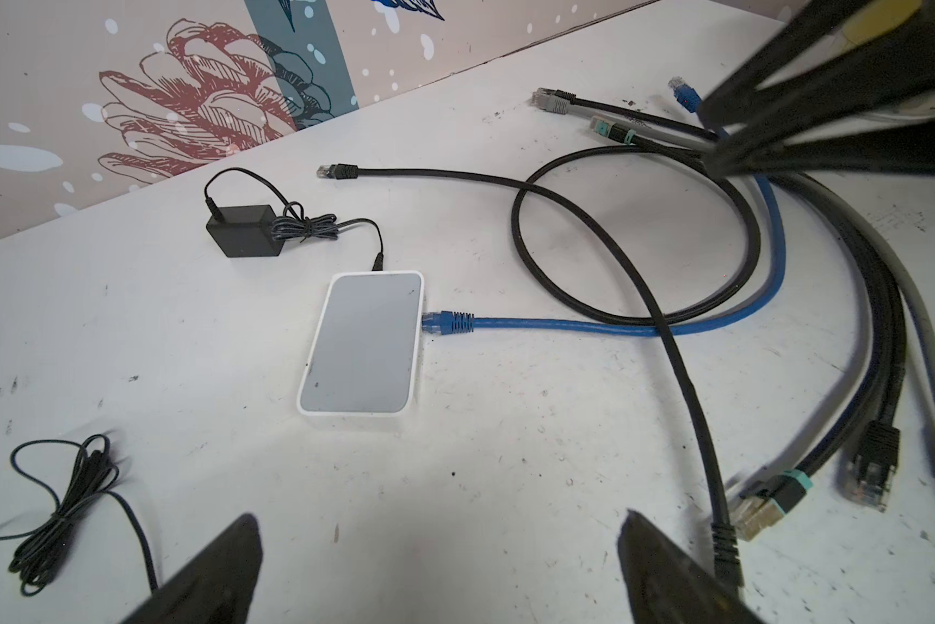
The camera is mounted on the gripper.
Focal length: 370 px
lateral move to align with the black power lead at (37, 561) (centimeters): 21 left
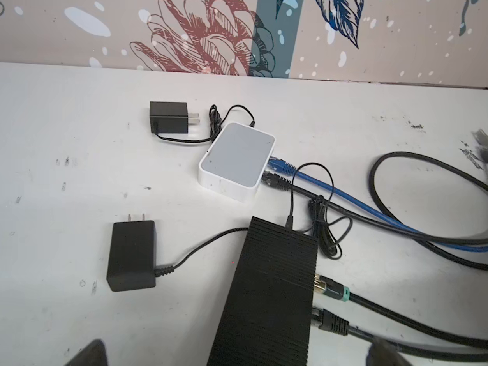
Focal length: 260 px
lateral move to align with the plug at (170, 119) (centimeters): 8 left
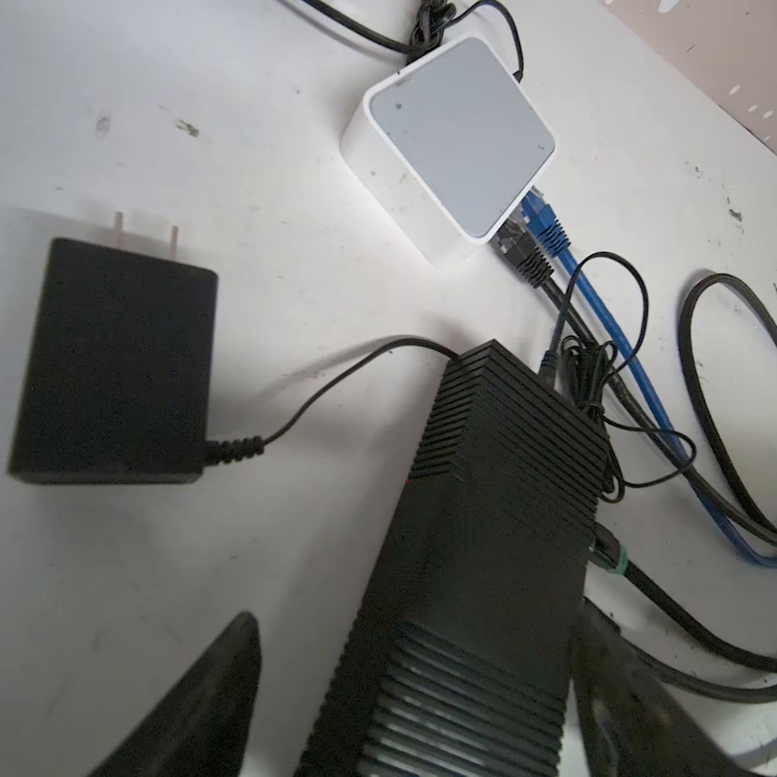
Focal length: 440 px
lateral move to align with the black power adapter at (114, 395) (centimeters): 6 left
